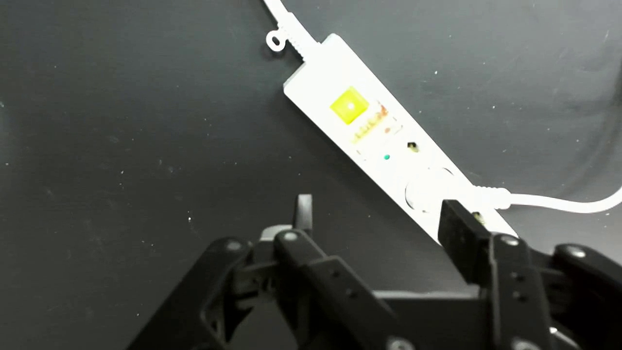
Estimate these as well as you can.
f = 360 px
[INFO] object width the square switch (m): 0.023
[INFO] distance between the square switch near (350, 105) and the white plug near (491, 196) (m): 0.125
[INFO] depth at the square switch (m): 0.264
[INFO] lens-to-white plug distance (m): 0.265
